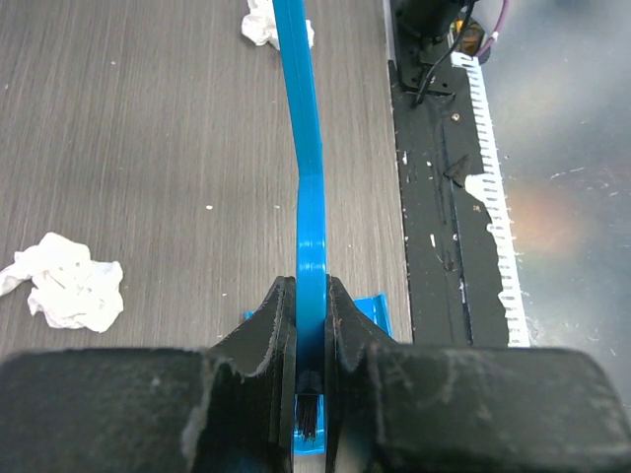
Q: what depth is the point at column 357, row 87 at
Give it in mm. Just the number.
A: 433
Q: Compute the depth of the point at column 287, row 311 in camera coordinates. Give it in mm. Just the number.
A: 108
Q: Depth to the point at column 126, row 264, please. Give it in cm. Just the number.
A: 32
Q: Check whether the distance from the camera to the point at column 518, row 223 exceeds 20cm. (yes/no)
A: Yes.
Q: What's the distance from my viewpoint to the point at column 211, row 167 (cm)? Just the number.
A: 36
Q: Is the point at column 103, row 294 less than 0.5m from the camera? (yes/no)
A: Yes.
